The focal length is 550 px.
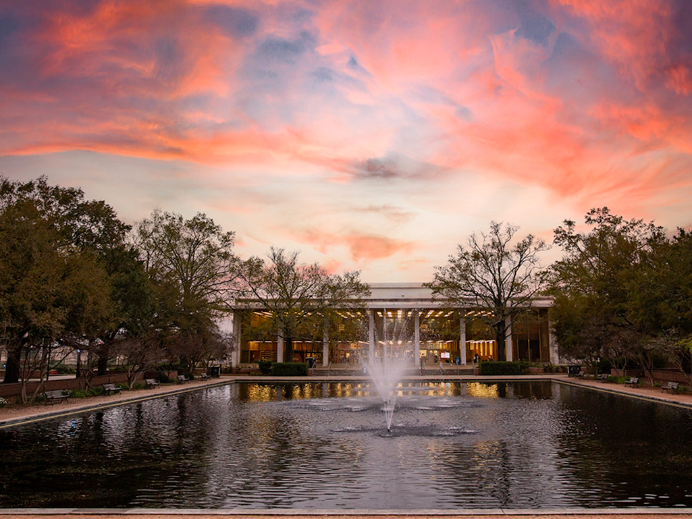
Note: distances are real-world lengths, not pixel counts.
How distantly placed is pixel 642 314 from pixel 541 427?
67.7ft

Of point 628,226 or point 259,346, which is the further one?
point 259,346

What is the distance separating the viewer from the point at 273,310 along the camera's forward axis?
181 ft

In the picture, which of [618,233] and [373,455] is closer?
[373,455]

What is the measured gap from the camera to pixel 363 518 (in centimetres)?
901

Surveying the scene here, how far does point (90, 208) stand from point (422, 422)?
2792 centimetres

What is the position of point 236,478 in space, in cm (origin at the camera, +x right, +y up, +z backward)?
(-242, -490, -1246)

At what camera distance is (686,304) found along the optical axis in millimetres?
31768

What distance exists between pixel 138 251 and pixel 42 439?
73.8ft

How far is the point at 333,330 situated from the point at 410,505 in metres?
49.8

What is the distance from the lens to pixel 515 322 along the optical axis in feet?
184

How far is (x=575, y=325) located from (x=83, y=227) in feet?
136

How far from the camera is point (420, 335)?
76705mm

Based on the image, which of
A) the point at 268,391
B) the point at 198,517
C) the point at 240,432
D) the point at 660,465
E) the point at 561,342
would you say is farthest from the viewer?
the point at 561,342

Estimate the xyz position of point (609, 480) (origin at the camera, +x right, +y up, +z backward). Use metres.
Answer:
(5.76, -4.83, -11.57)

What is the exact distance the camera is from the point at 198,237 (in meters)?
50.7

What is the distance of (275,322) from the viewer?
55.2m

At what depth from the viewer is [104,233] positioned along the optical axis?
125 feet

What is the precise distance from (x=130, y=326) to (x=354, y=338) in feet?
108

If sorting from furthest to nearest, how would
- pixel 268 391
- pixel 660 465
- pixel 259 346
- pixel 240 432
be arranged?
pixel 259 346 > pixel 268 391 > pixel 240 432 > pixel 660 465

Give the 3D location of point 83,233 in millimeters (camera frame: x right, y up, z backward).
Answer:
(-17413, 1740, -38028)

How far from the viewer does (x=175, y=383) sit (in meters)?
42.6

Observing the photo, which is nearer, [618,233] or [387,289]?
[618,233]
